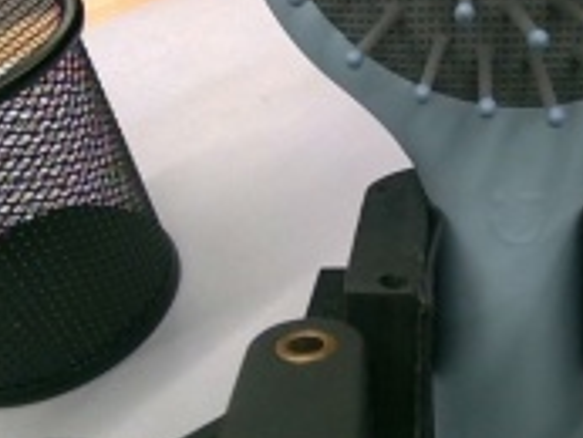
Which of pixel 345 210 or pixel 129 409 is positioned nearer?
pixel 129 409

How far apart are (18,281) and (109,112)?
0.169 feet

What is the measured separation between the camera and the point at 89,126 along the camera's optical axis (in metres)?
0.207

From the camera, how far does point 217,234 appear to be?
0.904 feet

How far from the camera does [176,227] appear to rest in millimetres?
284

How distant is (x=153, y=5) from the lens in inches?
17.27

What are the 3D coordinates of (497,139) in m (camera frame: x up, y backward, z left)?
(0.009, -0.084, -0.024)

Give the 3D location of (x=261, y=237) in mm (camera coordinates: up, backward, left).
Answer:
(-6, -270, 10)

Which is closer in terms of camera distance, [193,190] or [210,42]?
[193,190]

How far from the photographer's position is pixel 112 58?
0.394 meters

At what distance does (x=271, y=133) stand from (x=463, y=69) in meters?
0.235

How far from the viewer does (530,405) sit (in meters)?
0.089

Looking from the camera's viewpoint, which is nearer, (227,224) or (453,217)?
(453,217)

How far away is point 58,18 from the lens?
0.216m

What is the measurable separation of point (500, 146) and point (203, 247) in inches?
7.73

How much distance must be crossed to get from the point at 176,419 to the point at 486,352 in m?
0.146

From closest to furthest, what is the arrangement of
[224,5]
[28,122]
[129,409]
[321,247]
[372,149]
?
[28,122] → [129,409] → [321,247] → [372,149] → [224,5]

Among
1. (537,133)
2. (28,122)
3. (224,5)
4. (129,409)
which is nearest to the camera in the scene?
(537,133)

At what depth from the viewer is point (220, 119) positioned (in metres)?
0.333

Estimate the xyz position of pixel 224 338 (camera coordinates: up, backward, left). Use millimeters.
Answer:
(-37, -238, 20)

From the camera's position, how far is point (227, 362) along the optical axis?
23.0 centimetres

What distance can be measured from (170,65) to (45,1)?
160 mm
